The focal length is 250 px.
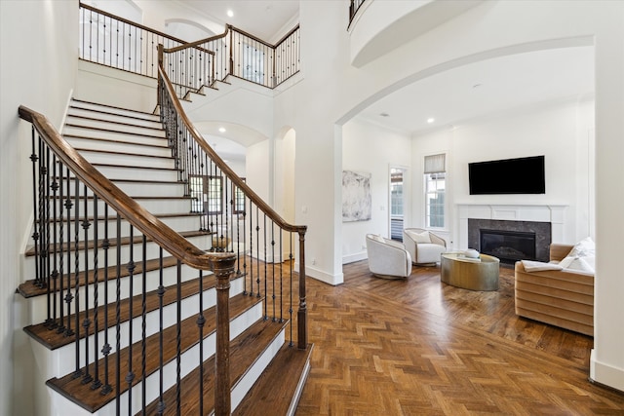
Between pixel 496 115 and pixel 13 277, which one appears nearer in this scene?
pixel 13 277

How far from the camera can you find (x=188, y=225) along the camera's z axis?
257 cm

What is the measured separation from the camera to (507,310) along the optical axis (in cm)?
319

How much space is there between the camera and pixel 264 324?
209cm

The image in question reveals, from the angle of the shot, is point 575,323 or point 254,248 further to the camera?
point 254,248

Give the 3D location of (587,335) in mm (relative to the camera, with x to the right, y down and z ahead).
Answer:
(2813, 1305, 2566)

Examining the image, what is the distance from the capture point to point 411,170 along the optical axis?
23.9 feet

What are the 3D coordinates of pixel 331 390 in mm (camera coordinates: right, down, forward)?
(139, 1332, 1836)

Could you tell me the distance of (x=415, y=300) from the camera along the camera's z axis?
11.5 feet

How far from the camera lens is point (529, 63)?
3.64m

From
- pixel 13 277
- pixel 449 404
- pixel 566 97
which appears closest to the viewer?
pixel 13 277

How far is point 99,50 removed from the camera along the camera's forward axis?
6.70 m

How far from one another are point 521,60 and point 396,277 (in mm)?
3728

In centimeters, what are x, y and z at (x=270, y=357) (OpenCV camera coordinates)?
(-31, 113, 190)

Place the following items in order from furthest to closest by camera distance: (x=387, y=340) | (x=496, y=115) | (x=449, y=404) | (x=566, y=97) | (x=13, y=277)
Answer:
(x=496, y=115) > (x=566, y=97) > (x=387, y=340) > (x=449, y=404) > (x=13, y=277)

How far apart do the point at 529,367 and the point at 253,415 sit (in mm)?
2249

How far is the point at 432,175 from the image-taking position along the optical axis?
22.8ft

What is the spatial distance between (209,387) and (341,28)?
469cm

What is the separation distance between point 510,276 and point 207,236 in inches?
210

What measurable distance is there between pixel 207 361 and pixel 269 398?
0.45 meters

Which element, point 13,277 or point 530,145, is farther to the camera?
point 530,145

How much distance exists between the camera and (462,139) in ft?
20.7

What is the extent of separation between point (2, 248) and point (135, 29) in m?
7.08
